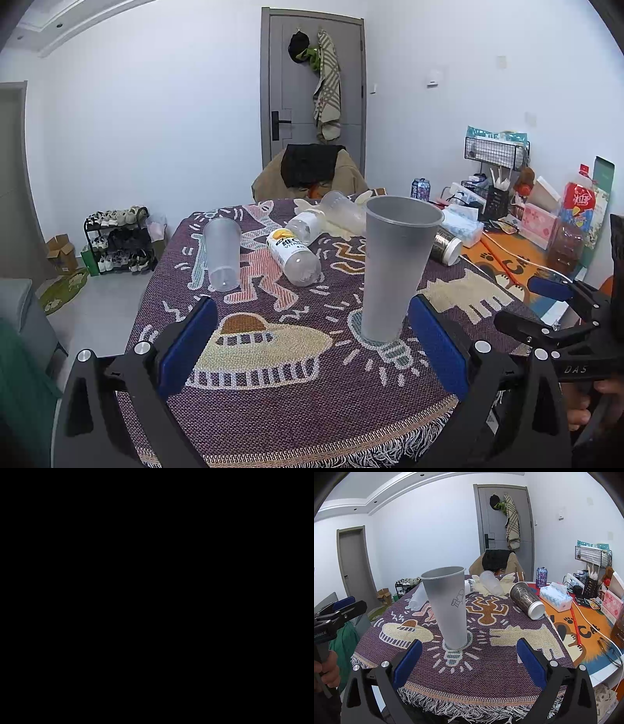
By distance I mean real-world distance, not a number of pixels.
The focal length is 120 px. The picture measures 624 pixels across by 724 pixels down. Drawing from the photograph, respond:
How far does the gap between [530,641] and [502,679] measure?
12.9 centimetres

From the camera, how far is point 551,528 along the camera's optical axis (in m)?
0.919

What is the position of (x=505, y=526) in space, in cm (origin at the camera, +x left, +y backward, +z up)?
(-56.2, -145.8, 119.5)

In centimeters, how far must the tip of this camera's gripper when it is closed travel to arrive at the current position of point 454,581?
10.0

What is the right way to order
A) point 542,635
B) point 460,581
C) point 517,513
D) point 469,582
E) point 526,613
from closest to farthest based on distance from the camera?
1. point 460,581
2. point 542,635
3. point 526,613
4. point 469,582
5. point 517,513

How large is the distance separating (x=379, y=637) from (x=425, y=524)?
198.9cm

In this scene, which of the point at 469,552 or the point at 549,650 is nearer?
the point at 549,650

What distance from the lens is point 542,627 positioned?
303mm

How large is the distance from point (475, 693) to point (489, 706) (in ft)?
0.124

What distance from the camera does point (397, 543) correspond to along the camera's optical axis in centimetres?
176.6

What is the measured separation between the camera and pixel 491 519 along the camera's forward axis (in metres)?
1.468

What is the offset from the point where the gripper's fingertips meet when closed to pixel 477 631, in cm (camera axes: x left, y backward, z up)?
(-2.4, -20.2, -4.0)

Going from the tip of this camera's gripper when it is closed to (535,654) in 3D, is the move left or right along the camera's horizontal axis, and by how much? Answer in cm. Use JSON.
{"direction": "right", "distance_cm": 5.1}

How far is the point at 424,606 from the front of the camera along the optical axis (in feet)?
1.626

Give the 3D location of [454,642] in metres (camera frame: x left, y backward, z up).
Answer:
(0.032, -0.267, -0.087)

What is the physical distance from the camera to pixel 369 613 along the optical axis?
207.7 cm

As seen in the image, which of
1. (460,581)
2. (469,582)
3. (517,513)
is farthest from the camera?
(517,513)

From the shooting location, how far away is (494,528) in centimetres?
153.0

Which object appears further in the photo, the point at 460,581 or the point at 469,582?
the point at 469,582

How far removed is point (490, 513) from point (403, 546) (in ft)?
5.328

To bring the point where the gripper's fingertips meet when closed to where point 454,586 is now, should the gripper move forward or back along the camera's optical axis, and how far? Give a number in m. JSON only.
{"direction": "forward", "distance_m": 0.067}

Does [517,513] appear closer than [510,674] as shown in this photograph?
No

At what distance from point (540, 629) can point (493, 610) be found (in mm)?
182

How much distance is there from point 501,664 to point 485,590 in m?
0.423

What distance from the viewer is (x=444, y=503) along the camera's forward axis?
138.9 cm

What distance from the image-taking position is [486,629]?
0.335 m

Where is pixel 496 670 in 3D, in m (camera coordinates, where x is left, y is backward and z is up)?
(-0.057, -0.216, -0.137)
